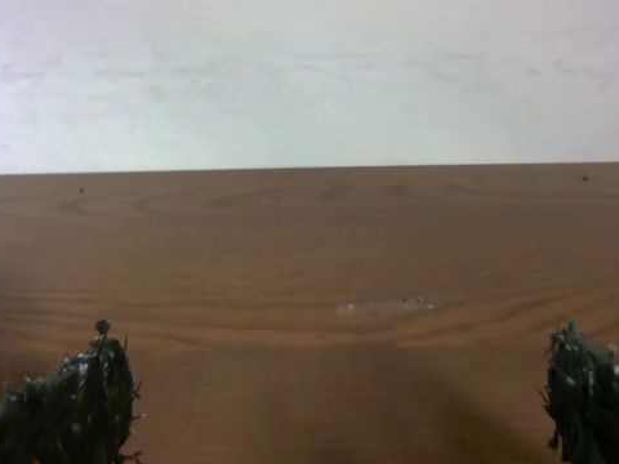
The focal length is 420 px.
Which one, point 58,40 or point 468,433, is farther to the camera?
point 58,40

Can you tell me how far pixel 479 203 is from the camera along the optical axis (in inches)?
19.60

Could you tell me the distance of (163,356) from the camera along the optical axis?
32.8cm

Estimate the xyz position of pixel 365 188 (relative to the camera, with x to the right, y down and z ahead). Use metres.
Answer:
(0.075, -0.057, 0.548)

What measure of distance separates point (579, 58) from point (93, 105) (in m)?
0.653

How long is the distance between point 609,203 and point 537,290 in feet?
0.712

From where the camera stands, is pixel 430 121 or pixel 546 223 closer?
pixel 546 223

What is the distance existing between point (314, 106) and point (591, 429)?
541 millimetres

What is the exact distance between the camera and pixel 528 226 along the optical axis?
1.459 ft

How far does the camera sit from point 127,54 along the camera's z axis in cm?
54.6

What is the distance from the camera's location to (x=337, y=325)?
34.0 centimetres

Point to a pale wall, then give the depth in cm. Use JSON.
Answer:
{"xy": [308, 77], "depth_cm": 55.2}

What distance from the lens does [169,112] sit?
0.582 m

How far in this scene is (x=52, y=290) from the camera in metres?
0.412

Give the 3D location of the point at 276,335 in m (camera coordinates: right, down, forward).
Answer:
(-0.026, 0.083, 0.336)

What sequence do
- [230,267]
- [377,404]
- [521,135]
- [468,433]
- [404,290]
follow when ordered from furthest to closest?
1. [521,135]
2. [230,267]
3. [404,290]
4. [377,404]
5. [468,433]

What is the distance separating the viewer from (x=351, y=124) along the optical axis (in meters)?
0.581

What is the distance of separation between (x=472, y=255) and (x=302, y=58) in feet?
1.080
